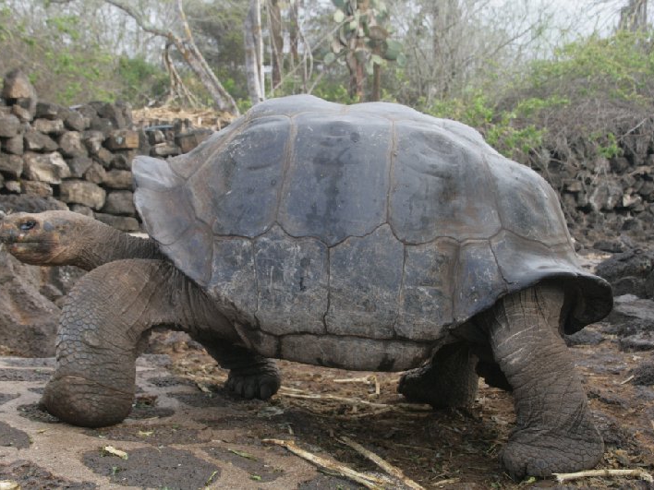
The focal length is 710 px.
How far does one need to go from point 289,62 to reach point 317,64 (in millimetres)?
6336

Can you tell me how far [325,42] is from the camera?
2191 centimetres

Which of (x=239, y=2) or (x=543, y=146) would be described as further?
(x=239, y=2)

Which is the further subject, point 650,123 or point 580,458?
point 650,123

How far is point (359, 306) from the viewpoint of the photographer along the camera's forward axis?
2786 millimetres

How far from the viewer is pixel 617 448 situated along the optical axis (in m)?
3.08

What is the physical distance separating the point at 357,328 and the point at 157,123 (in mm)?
8687

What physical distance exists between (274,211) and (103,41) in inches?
763

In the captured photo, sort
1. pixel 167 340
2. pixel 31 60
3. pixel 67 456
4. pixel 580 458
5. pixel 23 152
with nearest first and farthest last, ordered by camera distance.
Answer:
pixel 67 456, pixel 580 458, pixel 167 340, pixel 23 152, pixel 31 60

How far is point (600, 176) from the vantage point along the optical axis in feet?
41.2

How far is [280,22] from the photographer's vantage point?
14695 mm

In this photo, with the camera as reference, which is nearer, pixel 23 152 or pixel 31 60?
pixel 23 152

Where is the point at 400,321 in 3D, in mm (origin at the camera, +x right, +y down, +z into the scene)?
(288, 301, 2774)

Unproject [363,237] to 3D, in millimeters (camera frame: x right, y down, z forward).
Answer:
(145, -29, 2814)

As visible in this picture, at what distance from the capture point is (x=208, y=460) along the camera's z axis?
2494 mm

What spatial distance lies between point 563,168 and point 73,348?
11.0m

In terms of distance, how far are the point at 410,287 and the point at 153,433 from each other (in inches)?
46.5

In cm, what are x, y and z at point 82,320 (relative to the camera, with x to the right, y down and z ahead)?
(-99, 31, 285)

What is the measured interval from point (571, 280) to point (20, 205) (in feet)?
13.4

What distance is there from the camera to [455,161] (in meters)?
2.98

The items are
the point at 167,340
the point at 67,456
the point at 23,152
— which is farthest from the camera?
the point at 23,152

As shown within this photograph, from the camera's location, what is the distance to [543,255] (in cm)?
296

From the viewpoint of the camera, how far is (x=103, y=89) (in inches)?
551
